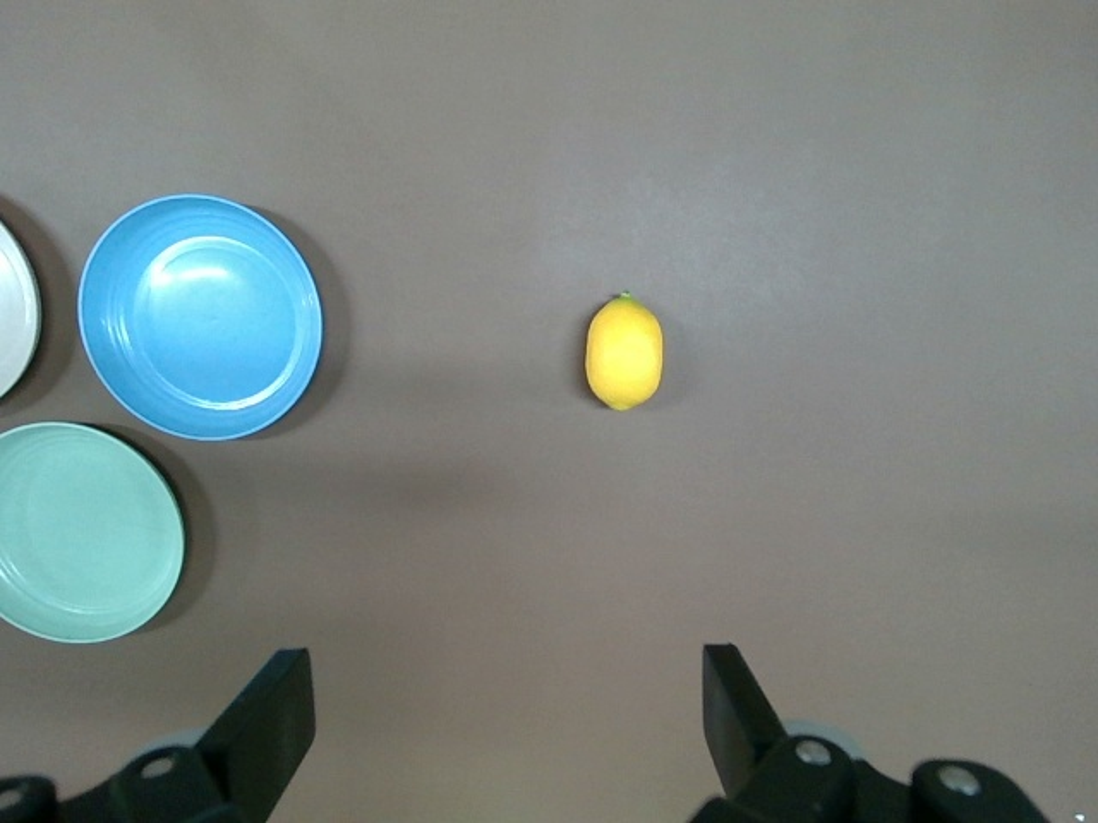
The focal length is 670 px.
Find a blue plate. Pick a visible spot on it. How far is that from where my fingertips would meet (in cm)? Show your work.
Where the fingertips would meet: at (509, 655), depth ≈ 16.4 cm
Blue plate: at (199, 300), depth ≈ 54.7 cm
Ahead = object depth − fingertip depth = 54.7 − 16.4 = 38.3 cm
Right of the fingertips ≈ -28.2 cm
Down from the fingertips ≈ -15.4 cm
Total distance = √(ahead² + right² + down²) = √(38.3² + (-28.2)² + (-15.4)²) = 50.0 cm
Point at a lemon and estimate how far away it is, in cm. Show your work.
Position in the image: (623, 335)
Opposite edges: (623, 294), (623, 410)
Apparent size = 410 − 294 = 116 px
Physical size ≈ 9.1 cm
Distance from the camera = focal length × physical size / apparent size = 670 × 9.1 / 116 = 52.6 cm
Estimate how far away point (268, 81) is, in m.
0.530
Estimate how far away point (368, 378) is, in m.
0.566
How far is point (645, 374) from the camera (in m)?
0.496
